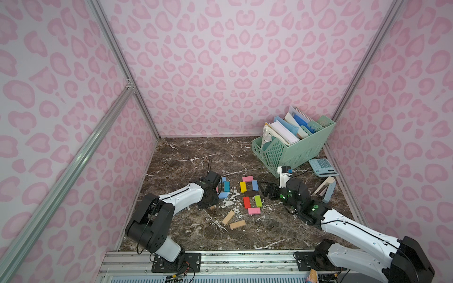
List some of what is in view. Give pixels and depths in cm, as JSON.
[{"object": "pink block", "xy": [253, 211], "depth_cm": 88.8}, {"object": "upright wooden block", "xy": [239, 223], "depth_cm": 84.4}, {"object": "red block", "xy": [247, 201], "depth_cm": 92.2}, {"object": "green block", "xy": [257, 198], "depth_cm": 92.3}, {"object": "yellow block", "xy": [243, 184], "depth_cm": 98.6}, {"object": "wooden block diagonal", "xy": [225, 221], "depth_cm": 85.9}]
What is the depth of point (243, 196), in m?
0.948
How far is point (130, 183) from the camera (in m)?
0.984
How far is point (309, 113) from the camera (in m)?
1.141
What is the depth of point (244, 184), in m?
0.985
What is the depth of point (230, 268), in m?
0.738
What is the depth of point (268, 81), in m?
0.986
